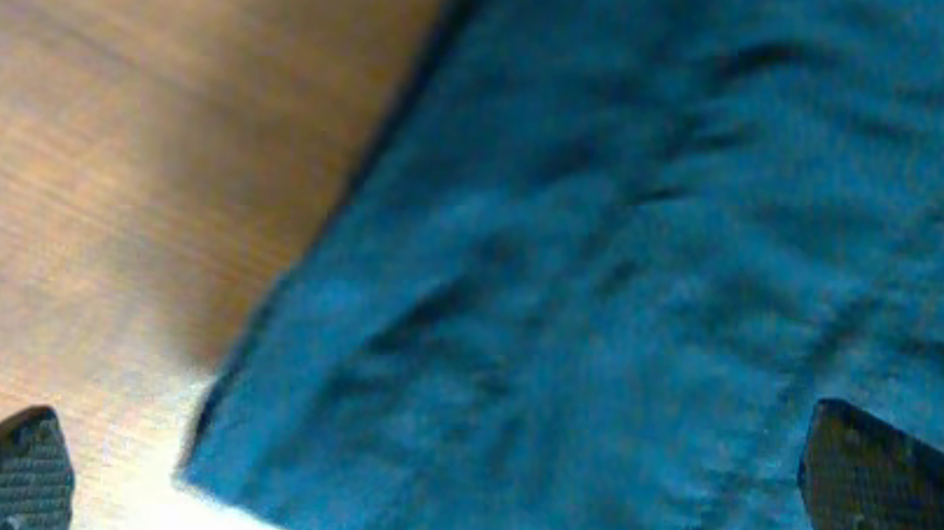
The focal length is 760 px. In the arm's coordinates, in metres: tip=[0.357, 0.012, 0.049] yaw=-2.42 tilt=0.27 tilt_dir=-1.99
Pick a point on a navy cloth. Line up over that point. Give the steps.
Navy cloth: pixel (774, 176)
Going straight down, the gripper lands at: (364, 251)
Gap right in the image ≈ 0.092 m
Gap up in the image ≈ 0.009 m
Image right, in the arm's axes = (cos(yaw), sin(yaw)) = (cos(-2.42), sin(-2.42)) = (-0.751, -0.661)
Image up, in the arm's axes = (-sin(yaw), cos(yaw)) = (0.661, -0.751)
Move = gap right × image right + gap up × image up = 0.092 × (-0.751, -0.661) + 0.009 × (0.661, -0.751) = (-0.063, -0.068) m
Target = tip + move = (0.357, 0.012) + (-0.063, -0.068) = (0.294, -0.056) m
Length of the move = √((-0.063)² + (-0.068)²) = 0.093 m
Lined up already (within 0.02 m)? 0.093 ≥ 0.02, so no
